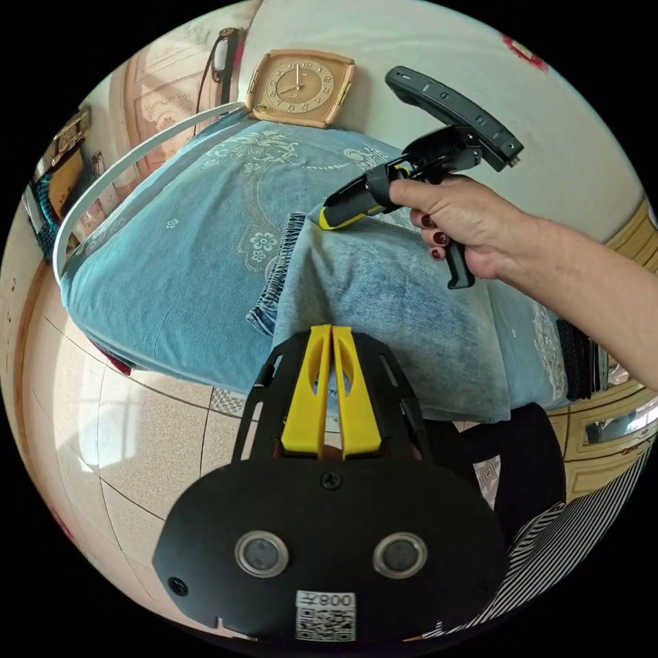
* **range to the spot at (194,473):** 28.8 in
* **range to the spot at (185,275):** 11.0 in
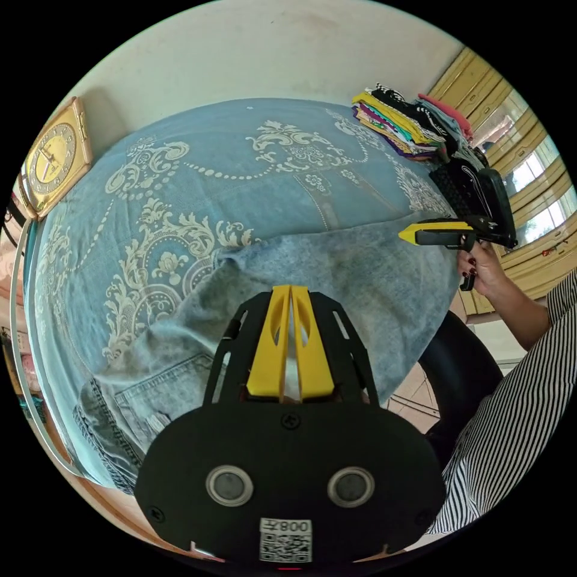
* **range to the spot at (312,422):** 1.8 in
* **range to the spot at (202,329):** 9.5 in
